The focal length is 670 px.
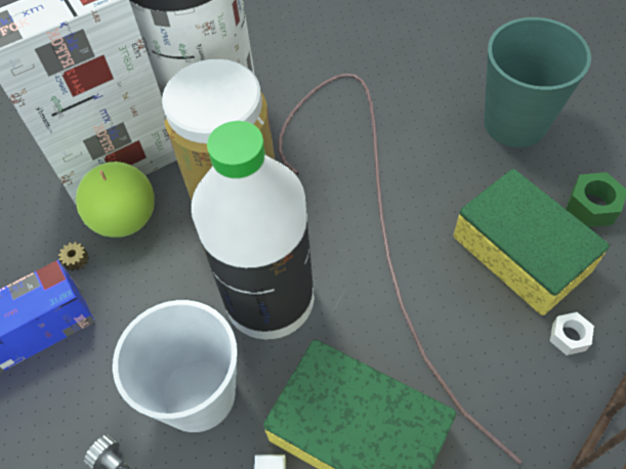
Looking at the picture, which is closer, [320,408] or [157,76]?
[320,408]

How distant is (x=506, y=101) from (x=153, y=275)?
1.042 feet

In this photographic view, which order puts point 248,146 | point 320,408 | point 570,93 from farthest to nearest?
point 570,93 > point 320,408 > point 248,146

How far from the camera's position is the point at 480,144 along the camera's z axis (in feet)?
1.948

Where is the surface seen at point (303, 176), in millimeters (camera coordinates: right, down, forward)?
(-8, -50, 584)

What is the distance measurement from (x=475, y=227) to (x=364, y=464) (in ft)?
0.641

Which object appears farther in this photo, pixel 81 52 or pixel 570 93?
pixel 570 93

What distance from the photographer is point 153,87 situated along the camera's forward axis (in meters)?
0.520

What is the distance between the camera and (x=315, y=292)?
1.724 feet

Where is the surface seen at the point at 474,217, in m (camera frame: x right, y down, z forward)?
(0.123, -0.013, 0.508)

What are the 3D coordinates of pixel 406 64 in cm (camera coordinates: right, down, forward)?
(9.0, -16.5, 64.8)

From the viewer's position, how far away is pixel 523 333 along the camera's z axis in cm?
50.1

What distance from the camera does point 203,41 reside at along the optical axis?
49.8 centimetres

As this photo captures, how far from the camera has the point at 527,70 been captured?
0.588 m

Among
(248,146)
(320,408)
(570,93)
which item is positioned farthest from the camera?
(570,93)

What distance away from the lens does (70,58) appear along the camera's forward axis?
46.0cm

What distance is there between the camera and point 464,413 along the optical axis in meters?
0.469

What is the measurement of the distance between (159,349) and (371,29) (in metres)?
0.391

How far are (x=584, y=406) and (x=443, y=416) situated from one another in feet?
0.369

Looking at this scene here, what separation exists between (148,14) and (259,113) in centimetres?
10.7

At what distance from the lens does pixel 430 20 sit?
26.65 inches

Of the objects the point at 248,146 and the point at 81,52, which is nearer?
the point at 248,146

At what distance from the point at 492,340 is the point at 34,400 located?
34.0cm
